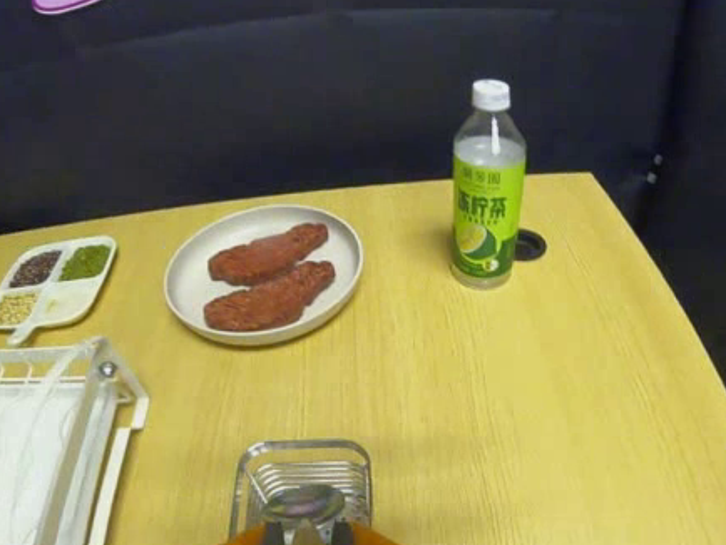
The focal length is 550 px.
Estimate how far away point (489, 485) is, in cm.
35.5
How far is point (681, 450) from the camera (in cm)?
33.8
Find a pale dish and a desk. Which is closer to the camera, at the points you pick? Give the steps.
Pale dish: pixel (189, 283), depth ≈ 55.9 cm
Desk: pixel (567, 440), depth ≈ 36.9 cm
Compare the depths: 36.9 < 55.9
Closer: desk
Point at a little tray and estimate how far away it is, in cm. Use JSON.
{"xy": [51, 285], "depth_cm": 58.6}
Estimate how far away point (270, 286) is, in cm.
52.2
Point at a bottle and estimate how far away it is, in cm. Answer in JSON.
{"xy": [487, 184], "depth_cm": 42.1}
